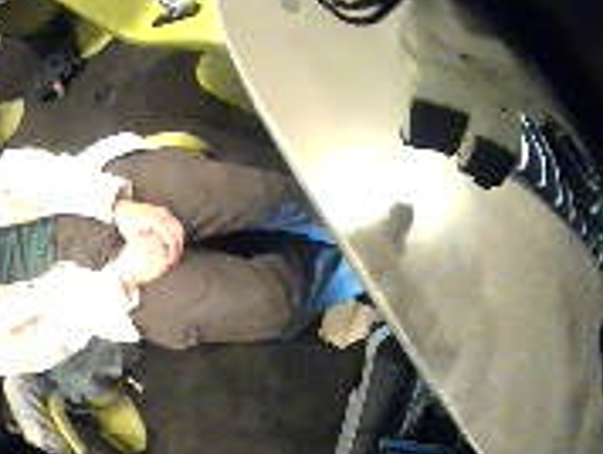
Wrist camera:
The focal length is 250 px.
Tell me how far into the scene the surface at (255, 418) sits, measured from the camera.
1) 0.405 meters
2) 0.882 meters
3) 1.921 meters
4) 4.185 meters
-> 2)
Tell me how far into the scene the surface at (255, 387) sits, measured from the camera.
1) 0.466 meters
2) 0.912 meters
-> 2)
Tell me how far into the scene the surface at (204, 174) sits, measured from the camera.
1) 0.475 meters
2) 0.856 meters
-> 1)
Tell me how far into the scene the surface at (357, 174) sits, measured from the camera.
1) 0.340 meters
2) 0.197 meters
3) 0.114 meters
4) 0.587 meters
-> 2)
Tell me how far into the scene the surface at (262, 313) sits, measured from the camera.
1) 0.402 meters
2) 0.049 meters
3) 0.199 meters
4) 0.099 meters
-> 1)
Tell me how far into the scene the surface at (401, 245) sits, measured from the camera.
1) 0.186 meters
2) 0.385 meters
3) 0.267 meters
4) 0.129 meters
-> 1)
